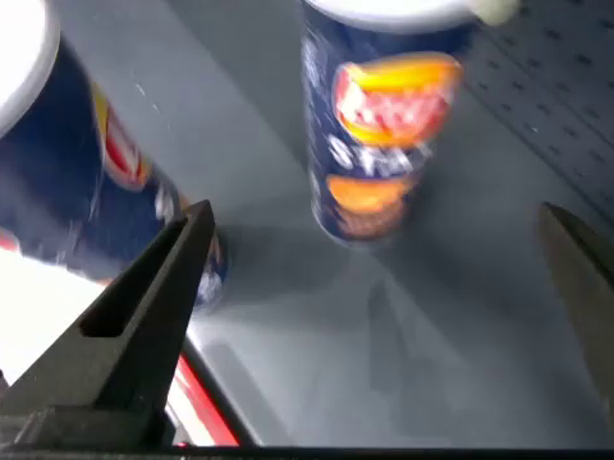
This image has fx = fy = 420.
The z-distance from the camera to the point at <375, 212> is 9 in.
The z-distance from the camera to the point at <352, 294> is 11 in.
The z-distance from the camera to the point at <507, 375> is 10 in.
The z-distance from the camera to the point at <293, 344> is 11 in.
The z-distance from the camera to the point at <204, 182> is 13 in.
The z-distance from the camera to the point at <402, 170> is 8 in.
